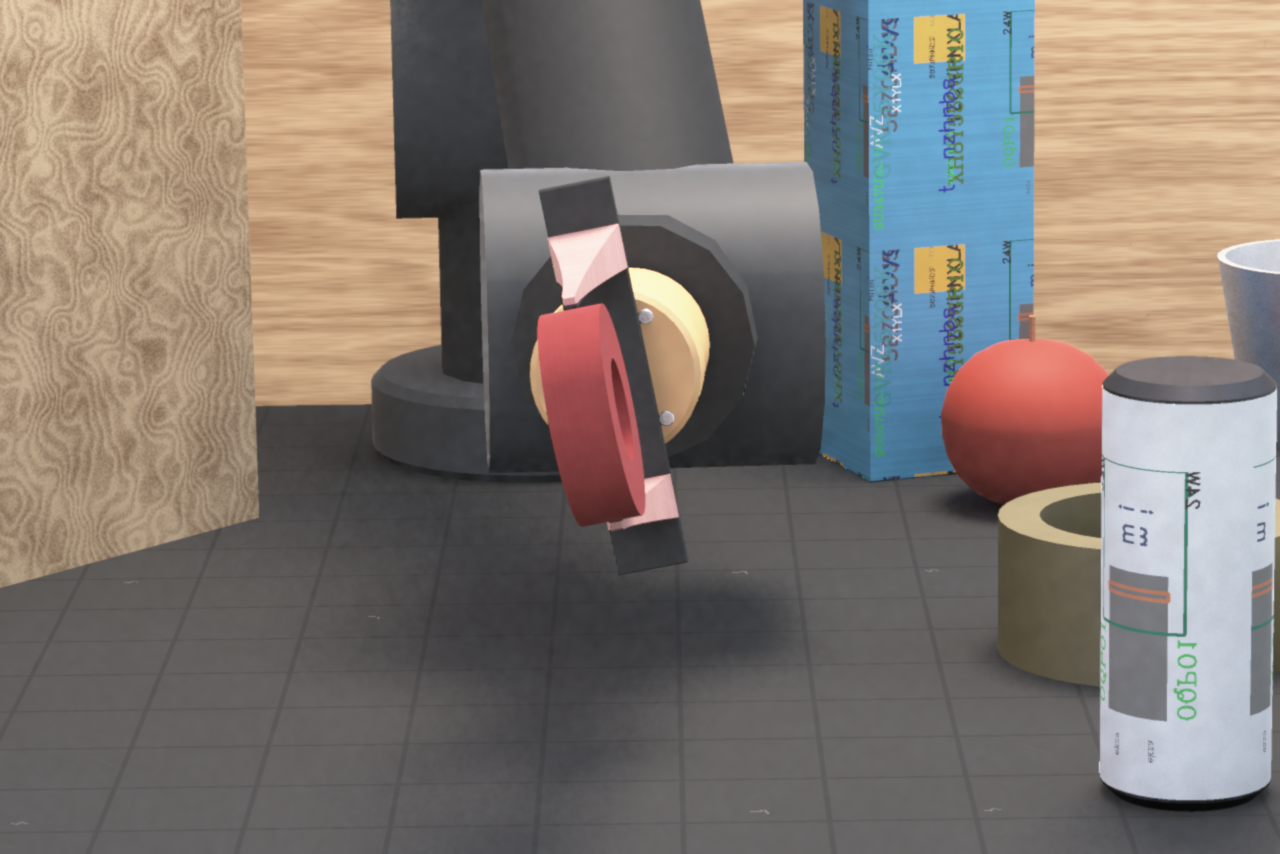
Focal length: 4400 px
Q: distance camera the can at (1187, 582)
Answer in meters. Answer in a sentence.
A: It's 1.34 metres away.
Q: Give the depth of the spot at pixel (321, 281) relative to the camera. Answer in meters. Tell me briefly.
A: Maybe 2.24 metres.
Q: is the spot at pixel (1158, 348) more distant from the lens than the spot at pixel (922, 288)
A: Yes
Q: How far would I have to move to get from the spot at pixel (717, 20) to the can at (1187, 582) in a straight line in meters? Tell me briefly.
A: Best guess: 0.92 metres.
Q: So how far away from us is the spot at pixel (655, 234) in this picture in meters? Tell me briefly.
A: About 1.50 metres from the camera.
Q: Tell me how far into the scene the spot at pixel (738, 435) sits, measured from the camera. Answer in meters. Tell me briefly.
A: Approximately 1.55 metres.
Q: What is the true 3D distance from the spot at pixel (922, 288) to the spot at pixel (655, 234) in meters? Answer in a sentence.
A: They're about 0.31 metres apart.
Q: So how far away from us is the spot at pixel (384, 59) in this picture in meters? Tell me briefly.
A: Roughly 2.22 metres from the viewpoint.
